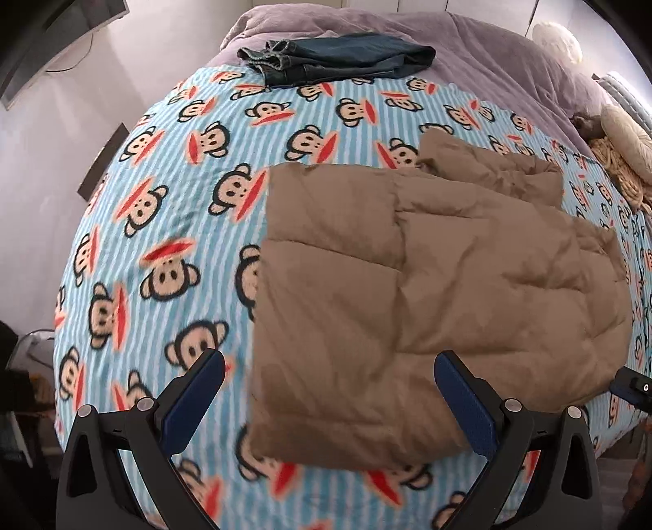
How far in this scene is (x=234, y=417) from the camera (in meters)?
0.20

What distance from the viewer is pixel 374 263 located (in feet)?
0.61

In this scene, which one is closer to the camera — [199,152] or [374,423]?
[374,423]

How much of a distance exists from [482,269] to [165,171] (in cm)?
40.0

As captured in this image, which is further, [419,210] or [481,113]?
[481,113]

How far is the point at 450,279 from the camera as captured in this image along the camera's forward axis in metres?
0.18

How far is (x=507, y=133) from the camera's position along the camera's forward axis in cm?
38.4

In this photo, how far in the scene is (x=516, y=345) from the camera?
0.16 m

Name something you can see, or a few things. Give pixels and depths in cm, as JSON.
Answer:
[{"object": "puffy tan jacket", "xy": [428, 294], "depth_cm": 18.0}, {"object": "monkey-print blanket", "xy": [171, 228], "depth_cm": 26.6}]

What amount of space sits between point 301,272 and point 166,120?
41.0 centimetres

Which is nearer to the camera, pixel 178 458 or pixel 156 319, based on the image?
pixel 178 458

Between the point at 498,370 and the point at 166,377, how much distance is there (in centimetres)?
30.9

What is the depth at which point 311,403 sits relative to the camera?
152 mm

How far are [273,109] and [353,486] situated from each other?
51.6 centimetres

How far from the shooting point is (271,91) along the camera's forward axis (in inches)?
14.70

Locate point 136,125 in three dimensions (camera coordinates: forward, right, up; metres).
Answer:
(0.317, -0.372, 0.296)

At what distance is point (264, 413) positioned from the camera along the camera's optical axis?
0.491ft

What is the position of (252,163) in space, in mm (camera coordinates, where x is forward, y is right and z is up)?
(305, -101, 153)
